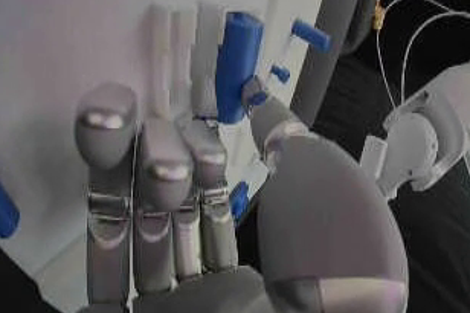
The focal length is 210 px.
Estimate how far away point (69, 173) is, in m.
0.085
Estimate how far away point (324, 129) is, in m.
1.382
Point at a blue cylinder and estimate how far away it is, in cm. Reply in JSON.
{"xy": [234, 67], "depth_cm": 11.9}
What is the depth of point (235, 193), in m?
0.308
